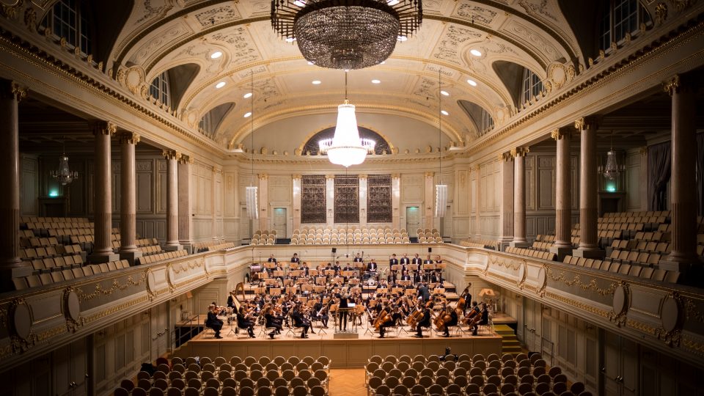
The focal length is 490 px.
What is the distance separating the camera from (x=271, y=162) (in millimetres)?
27891

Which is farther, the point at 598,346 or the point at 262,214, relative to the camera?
the point at 262,214

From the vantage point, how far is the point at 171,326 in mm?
18031

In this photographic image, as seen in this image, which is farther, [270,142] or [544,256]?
[270,142]

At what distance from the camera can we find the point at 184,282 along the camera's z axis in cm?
1650

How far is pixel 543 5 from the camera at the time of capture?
12906 mm

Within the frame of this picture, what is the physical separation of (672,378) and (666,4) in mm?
7383

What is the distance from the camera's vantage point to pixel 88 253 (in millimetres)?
15328

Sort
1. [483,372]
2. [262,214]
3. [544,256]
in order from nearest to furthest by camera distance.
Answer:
[483,372], [544,256], [262,214]

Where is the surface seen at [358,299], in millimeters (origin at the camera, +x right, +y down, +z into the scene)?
(221, 3602, 17359)

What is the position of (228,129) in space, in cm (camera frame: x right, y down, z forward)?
(-651, -361, 2578)

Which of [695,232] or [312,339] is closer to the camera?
[695,232]

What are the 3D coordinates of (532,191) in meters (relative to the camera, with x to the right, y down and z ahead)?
(7.85, -0.30, 21.25)

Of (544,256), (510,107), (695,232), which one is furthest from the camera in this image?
(510,107)

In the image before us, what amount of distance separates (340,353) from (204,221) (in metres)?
11.0

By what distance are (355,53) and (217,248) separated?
1480 cm

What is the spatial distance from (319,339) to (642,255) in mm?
9225

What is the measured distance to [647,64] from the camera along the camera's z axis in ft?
34.1

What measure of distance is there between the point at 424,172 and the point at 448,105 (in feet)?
16.0

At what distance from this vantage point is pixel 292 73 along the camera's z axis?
69.2 feet

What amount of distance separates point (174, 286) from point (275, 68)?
376 inches

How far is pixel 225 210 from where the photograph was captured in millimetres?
26359

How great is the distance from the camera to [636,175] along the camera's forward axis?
808 inches
